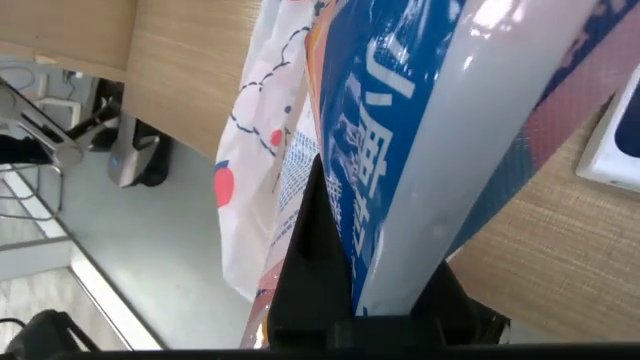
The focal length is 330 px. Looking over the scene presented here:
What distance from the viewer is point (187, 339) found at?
1.617 meters

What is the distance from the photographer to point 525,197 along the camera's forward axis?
0.232 metres

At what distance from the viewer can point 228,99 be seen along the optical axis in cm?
32.9

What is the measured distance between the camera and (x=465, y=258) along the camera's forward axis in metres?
0.255
